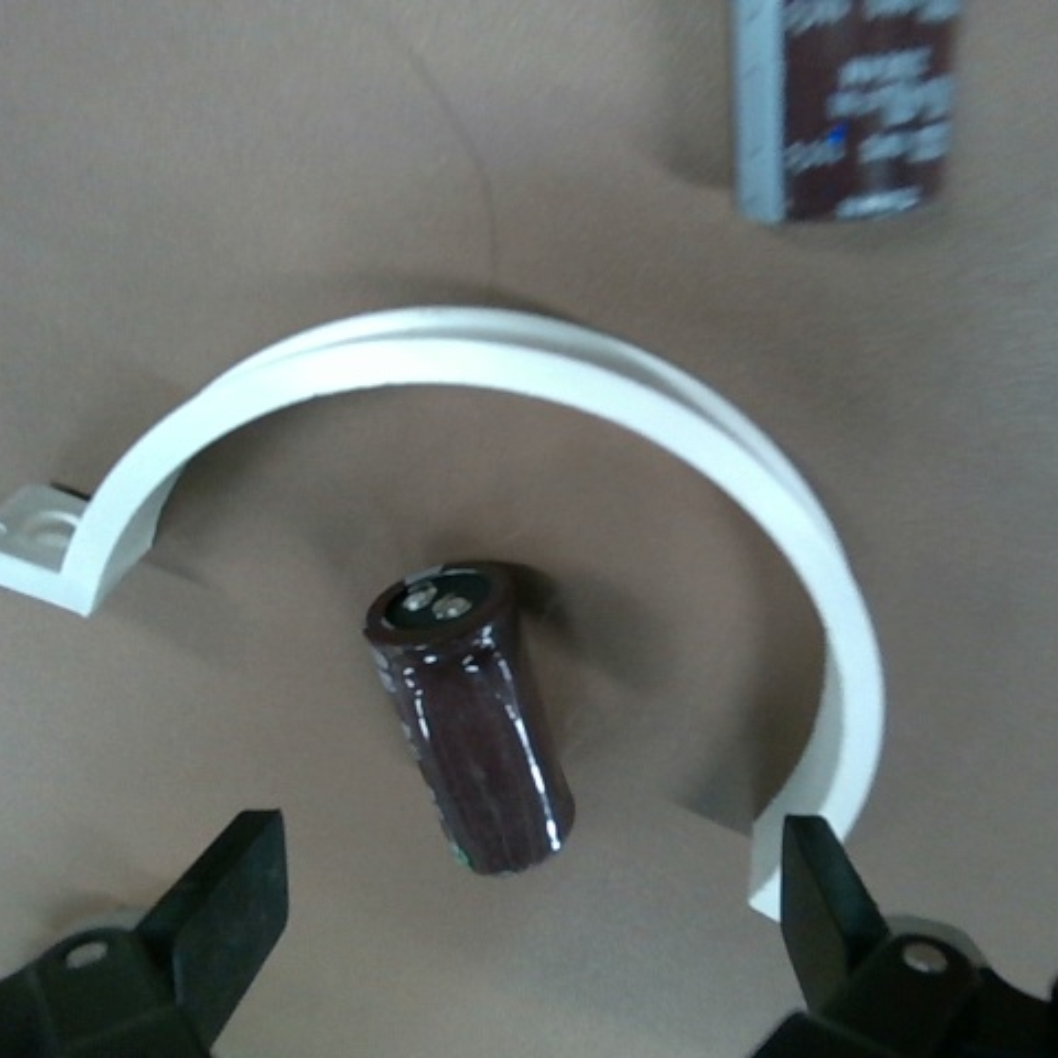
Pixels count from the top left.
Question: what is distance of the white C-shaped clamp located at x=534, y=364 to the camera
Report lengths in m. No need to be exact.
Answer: 0.13

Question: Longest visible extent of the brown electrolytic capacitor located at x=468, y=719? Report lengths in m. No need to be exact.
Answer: 0.07

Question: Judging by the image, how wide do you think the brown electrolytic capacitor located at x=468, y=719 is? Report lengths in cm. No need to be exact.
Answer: 3

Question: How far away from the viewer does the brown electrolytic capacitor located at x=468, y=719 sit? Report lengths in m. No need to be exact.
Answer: 0.16

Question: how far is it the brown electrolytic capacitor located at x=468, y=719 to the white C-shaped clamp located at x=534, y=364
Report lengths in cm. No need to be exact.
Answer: 7

